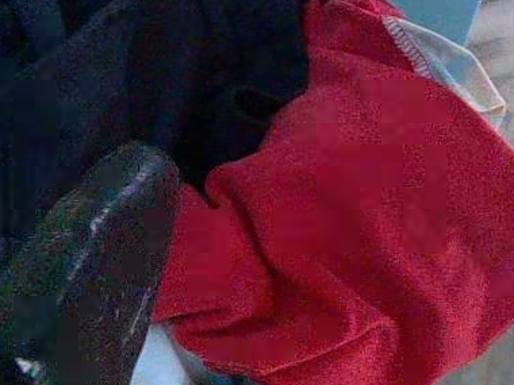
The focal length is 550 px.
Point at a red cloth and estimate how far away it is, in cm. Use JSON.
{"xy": [357, 258], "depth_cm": 16.3}
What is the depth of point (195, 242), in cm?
17.4
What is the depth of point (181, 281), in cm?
16.5
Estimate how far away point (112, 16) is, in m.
0.195
